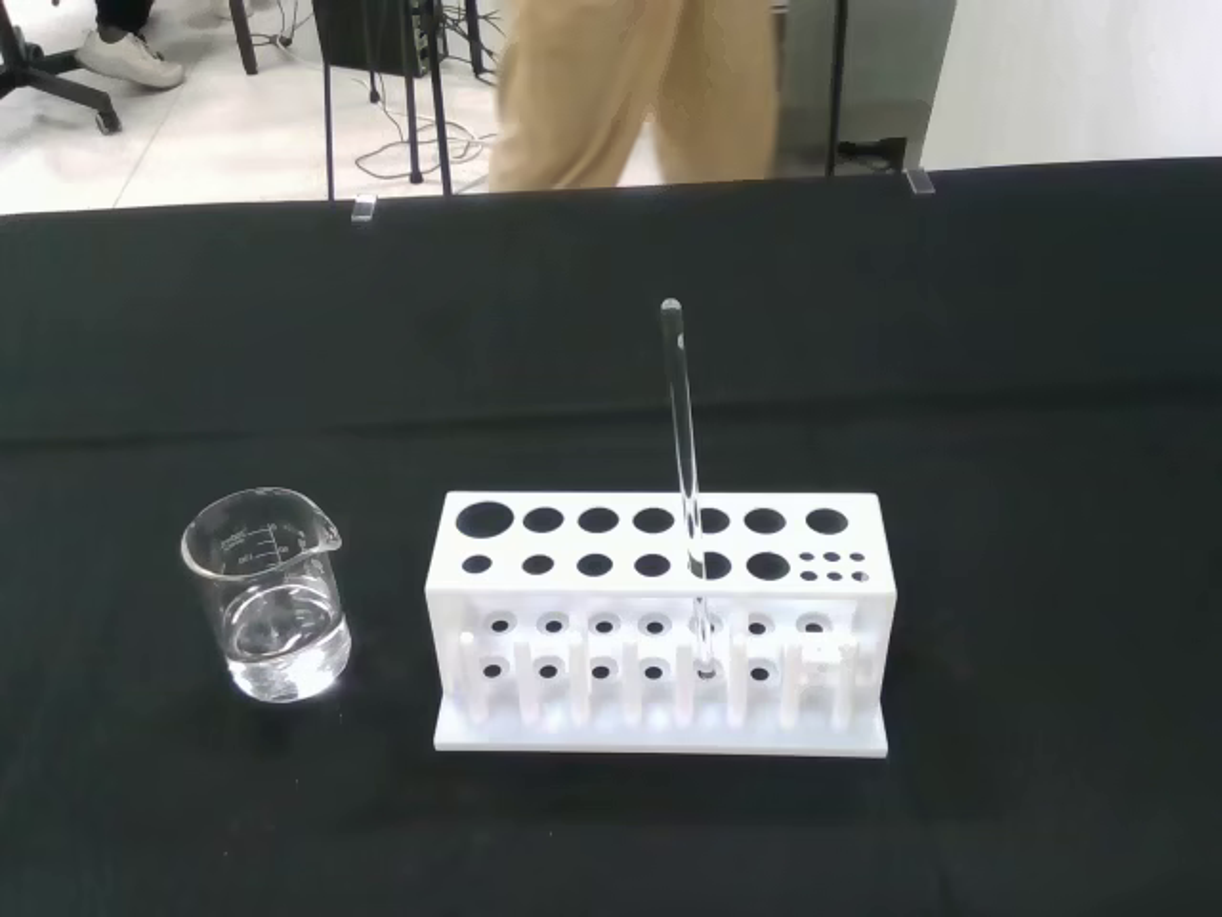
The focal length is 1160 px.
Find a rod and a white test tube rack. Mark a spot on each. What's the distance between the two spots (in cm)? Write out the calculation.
Rod: at (673, 314), depth ≈ 46.4 cm
White test tube rack: at (562, 593), depth ≈ 56.8 cm
Offset across the image ≈ 13.3 cm
Depth offset = 56.8 - 46.4 = 10.4 cm
Distance = sqrt(offset across the image^2 + depth offset^2) = sqrt(13.3^2 + 10.4^2) = 16.9 cm
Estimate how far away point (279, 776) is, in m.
0.594
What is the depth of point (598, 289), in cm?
93.3
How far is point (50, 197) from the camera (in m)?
2.710
